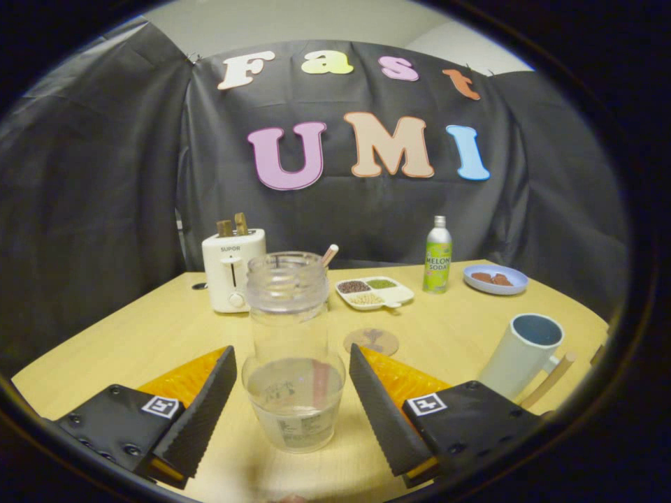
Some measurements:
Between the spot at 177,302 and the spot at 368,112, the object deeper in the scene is the spot at 368,112.
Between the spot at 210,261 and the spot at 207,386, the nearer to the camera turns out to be the spot at 207,386.
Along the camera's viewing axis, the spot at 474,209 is 0.821 m out.
